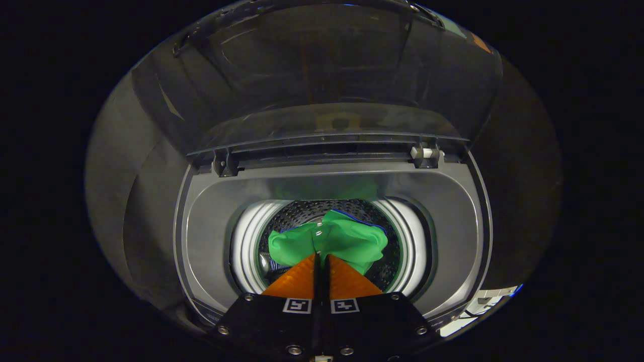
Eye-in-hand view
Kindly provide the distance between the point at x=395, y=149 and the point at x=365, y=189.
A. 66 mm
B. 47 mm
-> A
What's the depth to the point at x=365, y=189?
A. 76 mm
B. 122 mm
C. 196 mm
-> C
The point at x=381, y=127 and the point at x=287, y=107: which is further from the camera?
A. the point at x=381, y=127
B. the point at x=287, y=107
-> A
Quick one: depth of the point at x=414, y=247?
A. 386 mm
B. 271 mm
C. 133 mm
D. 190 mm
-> D
